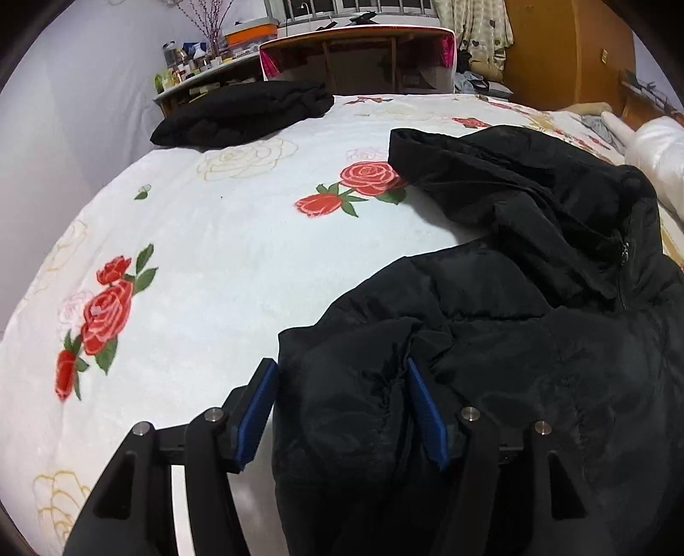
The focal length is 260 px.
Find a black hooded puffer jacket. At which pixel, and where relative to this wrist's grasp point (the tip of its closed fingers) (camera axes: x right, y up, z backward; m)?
(534, 342), offset (0.099, 0.010, 0.027)

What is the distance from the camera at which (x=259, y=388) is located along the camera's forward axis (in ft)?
0.29

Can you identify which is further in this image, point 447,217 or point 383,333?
point 447,217

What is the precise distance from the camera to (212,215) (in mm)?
270

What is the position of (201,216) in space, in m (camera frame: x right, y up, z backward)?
(-0.161, 0.092, -0.272)

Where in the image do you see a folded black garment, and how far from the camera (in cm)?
[243,113], 40.4 cm

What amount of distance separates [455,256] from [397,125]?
419mm

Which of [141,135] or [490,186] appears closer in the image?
[490,186]

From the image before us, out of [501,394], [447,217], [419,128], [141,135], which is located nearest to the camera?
[501,394]

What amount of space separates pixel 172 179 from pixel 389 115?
47.3cm

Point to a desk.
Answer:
(354, 51)

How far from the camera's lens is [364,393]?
9.7 centimetres

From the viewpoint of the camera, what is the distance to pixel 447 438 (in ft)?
0.20

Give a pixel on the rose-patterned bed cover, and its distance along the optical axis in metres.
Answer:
[213, 256], 0.223 metres

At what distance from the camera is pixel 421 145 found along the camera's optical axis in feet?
0.66

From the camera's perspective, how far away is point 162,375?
14.8 cm

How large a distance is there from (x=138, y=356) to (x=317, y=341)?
154 millimetres

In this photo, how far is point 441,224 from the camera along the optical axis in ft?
0.74

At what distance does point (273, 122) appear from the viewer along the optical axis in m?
0.45

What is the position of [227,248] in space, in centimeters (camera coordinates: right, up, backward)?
(-10.3, 4.3, -22.8)
